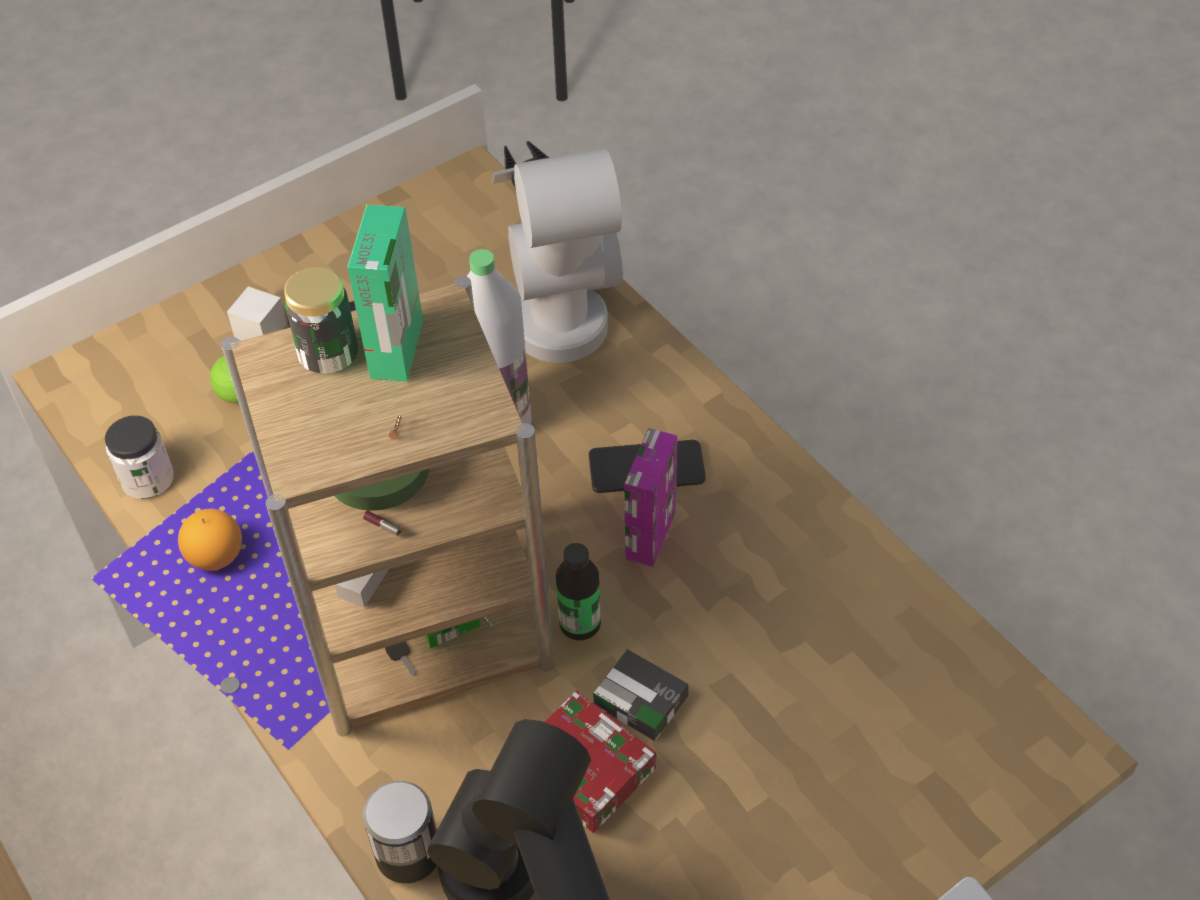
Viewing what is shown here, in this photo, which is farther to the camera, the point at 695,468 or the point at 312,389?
the point at 695,468

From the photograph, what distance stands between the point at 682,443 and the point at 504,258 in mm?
446

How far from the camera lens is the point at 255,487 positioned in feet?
7.000

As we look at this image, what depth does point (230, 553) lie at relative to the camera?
6.621 feet

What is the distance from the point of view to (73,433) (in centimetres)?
220.0

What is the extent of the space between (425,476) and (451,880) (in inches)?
17.40

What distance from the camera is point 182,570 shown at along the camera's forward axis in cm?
205.2

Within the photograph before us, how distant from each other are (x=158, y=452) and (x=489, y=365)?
0.632 meters

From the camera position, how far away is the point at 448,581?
1838 mm

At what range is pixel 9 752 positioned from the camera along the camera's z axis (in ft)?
8.894

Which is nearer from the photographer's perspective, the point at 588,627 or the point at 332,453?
the point at 332,453

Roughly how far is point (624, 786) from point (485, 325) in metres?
0.589

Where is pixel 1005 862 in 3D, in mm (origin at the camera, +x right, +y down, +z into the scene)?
(452, 459, 1781)

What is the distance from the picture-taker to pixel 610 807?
1.810m

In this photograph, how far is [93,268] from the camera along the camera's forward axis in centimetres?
225.4

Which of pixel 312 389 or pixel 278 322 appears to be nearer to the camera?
pixel 312 389

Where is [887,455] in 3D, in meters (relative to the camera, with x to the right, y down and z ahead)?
(0.552, 0.011, 3.069)
